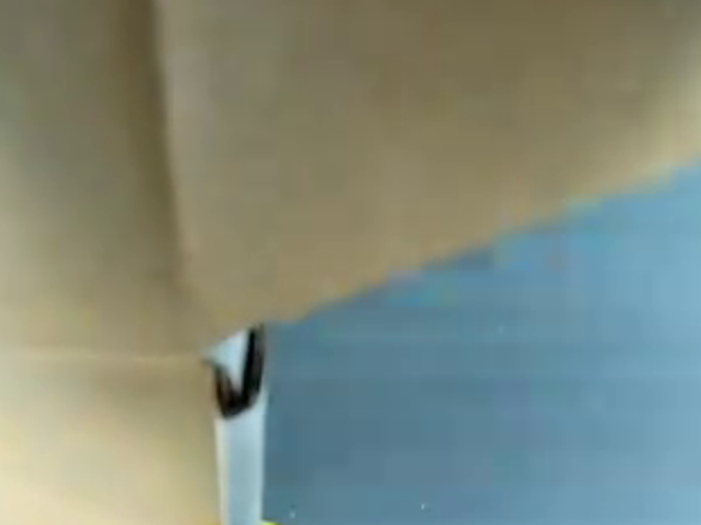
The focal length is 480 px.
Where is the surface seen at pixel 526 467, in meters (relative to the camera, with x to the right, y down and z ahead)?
(0.068, 0.071, 0.154)

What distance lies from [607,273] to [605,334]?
2.1 cm

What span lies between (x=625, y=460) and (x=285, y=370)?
0.486 ft

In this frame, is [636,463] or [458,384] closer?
[458,384]

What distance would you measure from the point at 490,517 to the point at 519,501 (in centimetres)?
1.3

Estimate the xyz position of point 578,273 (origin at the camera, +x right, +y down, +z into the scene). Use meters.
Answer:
(0.074, 0.001, 0.141)

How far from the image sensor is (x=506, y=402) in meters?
0.147

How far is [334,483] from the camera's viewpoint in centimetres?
14.5

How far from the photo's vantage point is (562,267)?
14.0 centimetres

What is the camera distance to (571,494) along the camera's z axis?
0.529 ft

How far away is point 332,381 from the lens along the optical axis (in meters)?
0.138

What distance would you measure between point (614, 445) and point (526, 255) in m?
0.091

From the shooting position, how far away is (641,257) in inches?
5.66

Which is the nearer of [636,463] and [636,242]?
[636,242]

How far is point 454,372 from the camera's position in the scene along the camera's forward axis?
0.142 metres

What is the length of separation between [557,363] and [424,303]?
5.4cm

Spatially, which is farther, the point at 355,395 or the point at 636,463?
the point at 636,463

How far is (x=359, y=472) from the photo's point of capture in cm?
14.5

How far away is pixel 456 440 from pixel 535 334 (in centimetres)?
4.3

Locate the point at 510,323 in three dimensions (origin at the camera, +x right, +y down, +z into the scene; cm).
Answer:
(5.1, 1.7, 14.1)

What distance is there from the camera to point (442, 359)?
5.53 inches
